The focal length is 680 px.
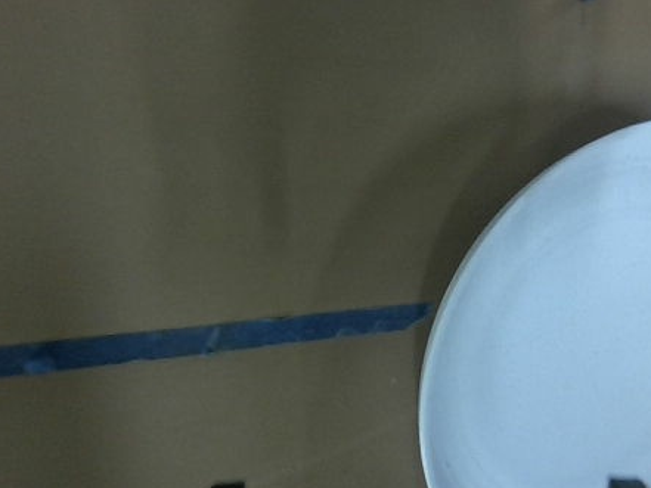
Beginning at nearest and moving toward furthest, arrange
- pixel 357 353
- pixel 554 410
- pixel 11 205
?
pixel 11 205, pixel 357 353, pixel 554 410

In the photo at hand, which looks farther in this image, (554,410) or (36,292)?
(554,410)

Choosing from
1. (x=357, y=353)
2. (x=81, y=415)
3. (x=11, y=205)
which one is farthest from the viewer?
(x=357, y=353)

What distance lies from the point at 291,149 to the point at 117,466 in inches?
4.73

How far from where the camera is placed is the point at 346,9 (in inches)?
8.44

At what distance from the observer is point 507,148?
0.244m

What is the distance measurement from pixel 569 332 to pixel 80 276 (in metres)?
0.185

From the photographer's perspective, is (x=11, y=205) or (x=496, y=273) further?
(x=496, y=273)

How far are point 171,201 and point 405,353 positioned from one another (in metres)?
0.101

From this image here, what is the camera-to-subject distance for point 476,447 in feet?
0.892

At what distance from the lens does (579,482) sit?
0.297 metres

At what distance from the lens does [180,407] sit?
232mm

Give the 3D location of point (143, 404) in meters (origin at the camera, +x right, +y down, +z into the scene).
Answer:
(-0.059, 0.053, 0.228)

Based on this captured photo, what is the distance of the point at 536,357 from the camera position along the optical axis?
27.1cm

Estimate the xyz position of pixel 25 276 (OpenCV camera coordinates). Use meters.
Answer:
(-0.088, 0.010, 0.207)

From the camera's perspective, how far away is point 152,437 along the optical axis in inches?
9.12

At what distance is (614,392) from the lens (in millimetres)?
290

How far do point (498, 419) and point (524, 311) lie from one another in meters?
0.047

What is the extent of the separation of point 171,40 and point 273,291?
0.084 metres

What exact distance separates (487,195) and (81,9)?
0.144 meters

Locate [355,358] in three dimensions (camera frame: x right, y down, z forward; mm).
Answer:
(11, 42, 247)

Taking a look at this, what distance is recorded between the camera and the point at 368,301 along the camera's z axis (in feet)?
0.796
